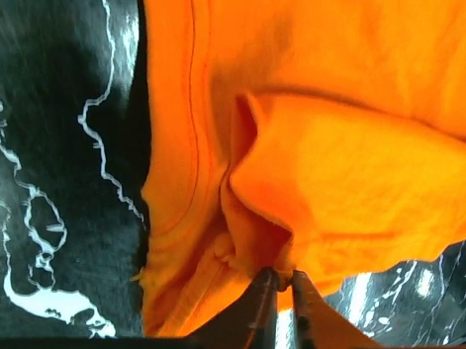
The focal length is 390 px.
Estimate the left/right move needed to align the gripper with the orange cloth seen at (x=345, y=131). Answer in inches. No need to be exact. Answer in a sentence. Centering the tool tip on the orange cloth seen at (x=345, y=131) calls for a sideways translation of 1 inch right.
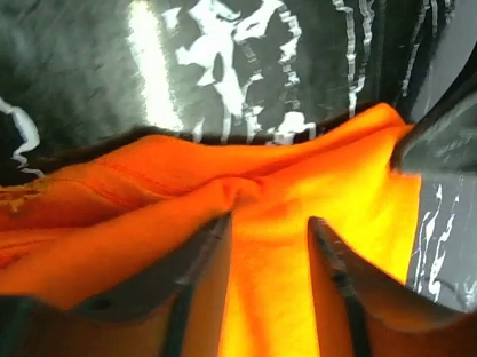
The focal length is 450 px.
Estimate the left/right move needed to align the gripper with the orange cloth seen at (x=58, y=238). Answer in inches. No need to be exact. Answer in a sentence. Centering the tool tip on the orange cloth seen at (x=58, y=238) calls for a sideways translation of 2 inches left.
